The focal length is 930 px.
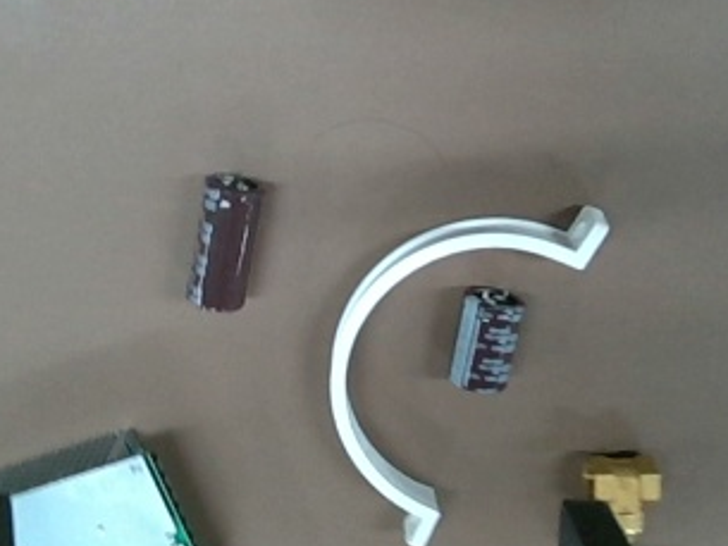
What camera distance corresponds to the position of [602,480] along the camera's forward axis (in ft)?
1.593

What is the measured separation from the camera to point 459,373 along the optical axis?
1.521 ft

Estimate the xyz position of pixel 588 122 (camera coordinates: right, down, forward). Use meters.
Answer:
(0.109, -0.073, 0.447)

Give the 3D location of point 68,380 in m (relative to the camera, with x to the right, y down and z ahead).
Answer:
(-0.155, 0.056, 0.485)

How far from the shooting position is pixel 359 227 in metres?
0.462

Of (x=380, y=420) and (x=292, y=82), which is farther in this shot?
(x=380, y=420)

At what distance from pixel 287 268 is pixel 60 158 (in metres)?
0.124

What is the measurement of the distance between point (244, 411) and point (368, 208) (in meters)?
0.128

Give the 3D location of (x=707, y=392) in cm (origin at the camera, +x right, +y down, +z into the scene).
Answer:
(18.1, 6.2, 49.6)

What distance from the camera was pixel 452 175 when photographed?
0.455 m

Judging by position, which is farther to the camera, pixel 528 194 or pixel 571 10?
pixel 528 194

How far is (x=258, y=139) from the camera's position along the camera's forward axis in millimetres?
447

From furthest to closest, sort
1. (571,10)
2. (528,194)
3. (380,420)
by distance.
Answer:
(380,420), (528,194), (571,10)

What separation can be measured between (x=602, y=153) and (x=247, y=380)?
214mm

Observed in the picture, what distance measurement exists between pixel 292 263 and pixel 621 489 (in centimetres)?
20.5

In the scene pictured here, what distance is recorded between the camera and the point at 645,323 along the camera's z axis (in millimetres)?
482

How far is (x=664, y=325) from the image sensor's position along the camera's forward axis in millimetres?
483

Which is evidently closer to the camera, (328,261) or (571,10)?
(571,10)

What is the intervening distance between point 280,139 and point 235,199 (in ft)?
0.133

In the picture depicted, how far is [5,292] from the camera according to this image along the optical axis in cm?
46.8

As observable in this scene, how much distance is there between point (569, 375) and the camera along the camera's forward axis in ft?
1.611

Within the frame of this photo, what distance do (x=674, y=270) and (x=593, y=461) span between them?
0.110 meters

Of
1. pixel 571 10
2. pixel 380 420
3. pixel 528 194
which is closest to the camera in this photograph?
pixel 571 10
